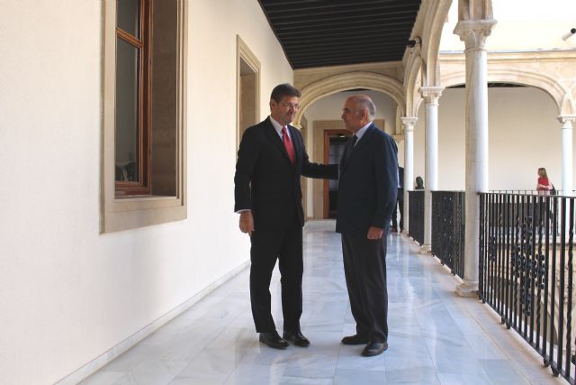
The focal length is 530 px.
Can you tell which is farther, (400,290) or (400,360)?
(400,290)

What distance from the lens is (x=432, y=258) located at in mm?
7410

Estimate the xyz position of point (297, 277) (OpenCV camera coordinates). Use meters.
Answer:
(0.06, 0.54, 3.36)

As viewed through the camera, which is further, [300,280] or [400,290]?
[400,290]

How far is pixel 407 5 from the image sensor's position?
26.1ft

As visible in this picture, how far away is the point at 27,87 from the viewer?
2.25 meters

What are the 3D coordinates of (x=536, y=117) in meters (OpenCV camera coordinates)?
(7.31, -2.19, 15.48)

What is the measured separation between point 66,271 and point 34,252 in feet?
0.89

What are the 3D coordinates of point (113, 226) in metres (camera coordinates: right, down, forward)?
(-0.99, 0.19, 3.00)

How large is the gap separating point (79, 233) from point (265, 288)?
1160 millimetres

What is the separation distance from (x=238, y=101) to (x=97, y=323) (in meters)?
3.98

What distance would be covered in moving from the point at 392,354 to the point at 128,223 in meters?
1.77

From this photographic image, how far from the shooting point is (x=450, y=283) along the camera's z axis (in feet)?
18.0

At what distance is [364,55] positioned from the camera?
11109 mm

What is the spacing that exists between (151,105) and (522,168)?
45.4 ft

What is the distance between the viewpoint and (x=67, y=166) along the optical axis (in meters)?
2.57

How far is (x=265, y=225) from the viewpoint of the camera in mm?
3207

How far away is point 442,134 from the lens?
51.0 feet

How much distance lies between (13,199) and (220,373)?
4.47ft

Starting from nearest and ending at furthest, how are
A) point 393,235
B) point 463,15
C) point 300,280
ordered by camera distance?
point 300,280 < point 463,15 < point 393,235

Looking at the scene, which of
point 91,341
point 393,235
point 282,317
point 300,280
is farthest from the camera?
point 393,235

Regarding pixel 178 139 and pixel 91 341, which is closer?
pixel 91 341

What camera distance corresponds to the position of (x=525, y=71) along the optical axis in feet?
40.8
